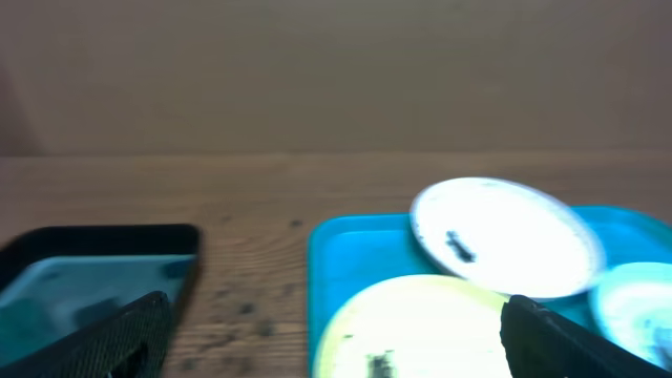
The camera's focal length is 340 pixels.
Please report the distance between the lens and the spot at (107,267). Depth: 345 mm.
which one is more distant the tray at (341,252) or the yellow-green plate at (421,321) The tray is deeper.
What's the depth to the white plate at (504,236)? The depth is 381 mm.
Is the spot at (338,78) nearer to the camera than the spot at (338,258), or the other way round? The spot at (338,258) is nearer the lens.
